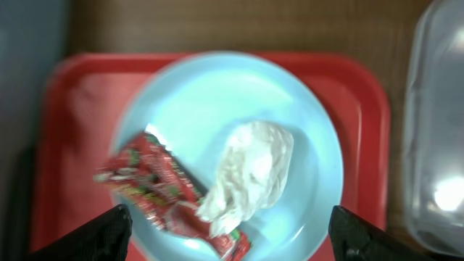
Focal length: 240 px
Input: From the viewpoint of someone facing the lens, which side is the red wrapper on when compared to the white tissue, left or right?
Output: right
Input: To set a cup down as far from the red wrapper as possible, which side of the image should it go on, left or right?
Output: right
